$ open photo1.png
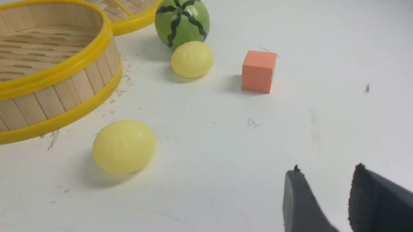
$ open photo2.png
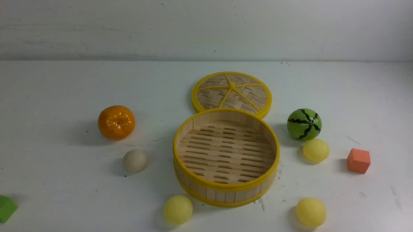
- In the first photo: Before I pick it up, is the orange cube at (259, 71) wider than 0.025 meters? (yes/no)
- yes
